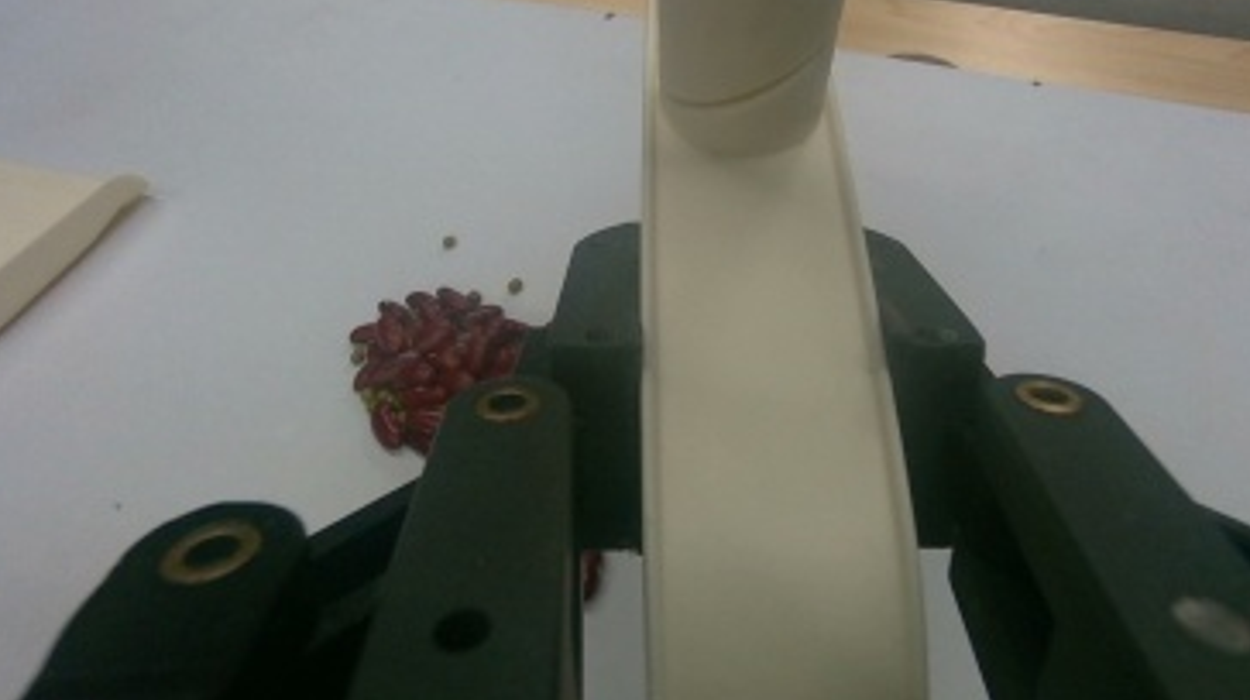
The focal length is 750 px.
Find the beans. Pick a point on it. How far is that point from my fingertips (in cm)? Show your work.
Where the fingertips would meet: at (737, 338), depth ≈ 11.2 cm
Beans: at (430, 355), depth ≈ 23.1 cm
Ahead = object depth - fingertip depth = 23.1 - 11.2 = 11.9 cm
Right of the fingertips ≈ -8.5 cm
Down from the fingertips ≈ 1.2 cm
Total distance = √(ahead² + right² + down²) = √(11.9² + (-8.5)² + 1.2²) = 14.7 cm
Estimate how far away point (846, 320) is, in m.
0.083
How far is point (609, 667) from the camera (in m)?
0.173
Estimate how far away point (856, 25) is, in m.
0.395
